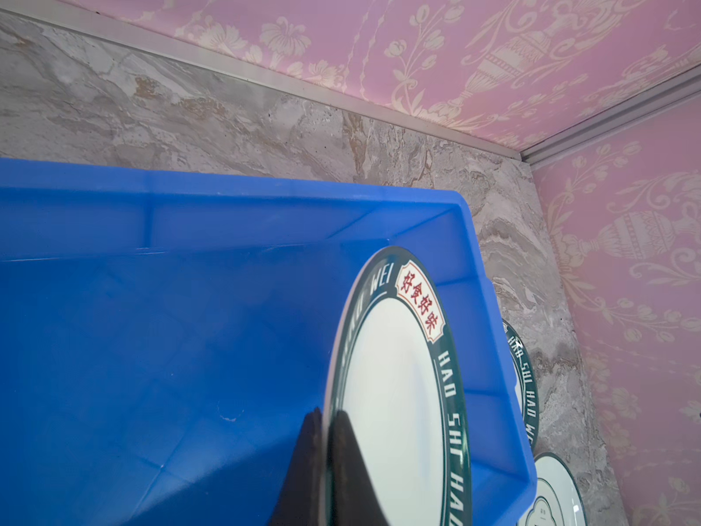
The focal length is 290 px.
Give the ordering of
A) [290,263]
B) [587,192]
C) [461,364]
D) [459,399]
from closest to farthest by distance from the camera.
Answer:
[459,399]
[290,263]
[461,364]
[587,192]

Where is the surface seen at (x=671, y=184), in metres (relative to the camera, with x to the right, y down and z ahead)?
(0.537, -0.124, 0.537)

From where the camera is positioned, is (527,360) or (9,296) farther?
(527,360)

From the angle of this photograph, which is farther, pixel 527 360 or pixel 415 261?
pixel 527 360

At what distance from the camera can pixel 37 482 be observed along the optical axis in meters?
0.147

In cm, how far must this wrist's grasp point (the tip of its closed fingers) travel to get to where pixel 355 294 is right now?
4.5

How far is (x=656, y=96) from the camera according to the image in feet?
1.707

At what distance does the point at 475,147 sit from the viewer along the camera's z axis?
52.3 centimetres

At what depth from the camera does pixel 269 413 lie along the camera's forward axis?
0.738ft

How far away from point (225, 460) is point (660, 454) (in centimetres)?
74.8

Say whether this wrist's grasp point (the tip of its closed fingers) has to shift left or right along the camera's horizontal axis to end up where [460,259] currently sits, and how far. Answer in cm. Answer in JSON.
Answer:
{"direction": "right", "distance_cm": 10.7}

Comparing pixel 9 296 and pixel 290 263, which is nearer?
pixel 9 296

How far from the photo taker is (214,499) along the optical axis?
0.635 ft

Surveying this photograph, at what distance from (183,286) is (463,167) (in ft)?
1.449

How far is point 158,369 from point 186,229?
0.295 feet

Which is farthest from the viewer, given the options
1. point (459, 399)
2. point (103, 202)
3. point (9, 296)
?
point (459, 399)

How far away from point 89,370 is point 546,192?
2.618ft

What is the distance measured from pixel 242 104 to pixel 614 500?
801 mm

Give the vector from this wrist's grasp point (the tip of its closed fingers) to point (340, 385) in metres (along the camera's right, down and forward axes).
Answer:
(0.004, -0.012, 0.002)

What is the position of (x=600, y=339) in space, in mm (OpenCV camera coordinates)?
(487, 141, 620)

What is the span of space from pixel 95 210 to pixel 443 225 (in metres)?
0.263

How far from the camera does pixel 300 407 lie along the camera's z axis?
0.240 m

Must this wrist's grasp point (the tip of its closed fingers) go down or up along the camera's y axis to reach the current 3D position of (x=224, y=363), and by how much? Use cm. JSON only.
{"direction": "down", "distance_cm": 2.0}

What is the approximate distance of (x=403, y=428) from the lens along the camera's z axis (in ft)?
0.571

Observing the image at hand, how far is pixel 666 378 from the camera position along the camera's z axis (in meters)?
0.554

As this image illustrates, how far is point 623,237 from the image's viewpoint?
58.5 centimetres

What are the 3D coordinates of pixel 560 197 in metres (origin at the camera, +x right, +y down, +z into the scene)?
(0.440, -0.131, 0.657)
